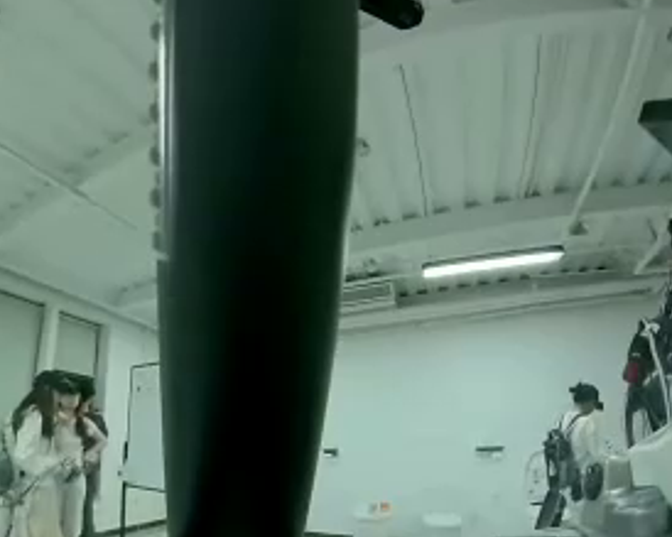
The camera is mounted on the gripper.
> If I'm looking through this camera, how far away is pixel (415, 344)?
Pixel (415, 344) sits about 585.3 centimetres away.
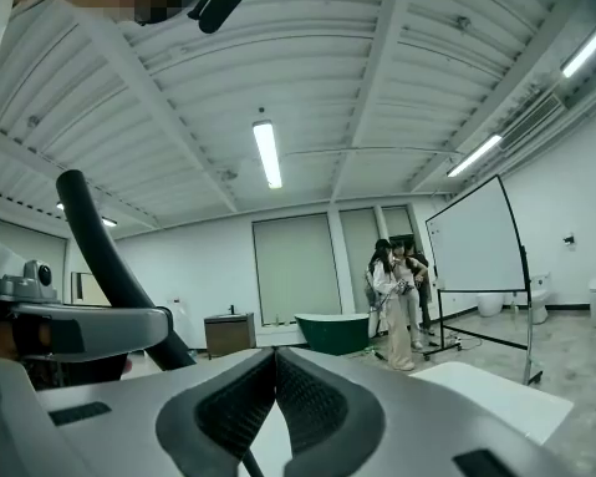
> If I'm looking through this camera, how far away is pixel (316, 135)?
Pixel (316, 135) sits about 343.2 centimetres away.
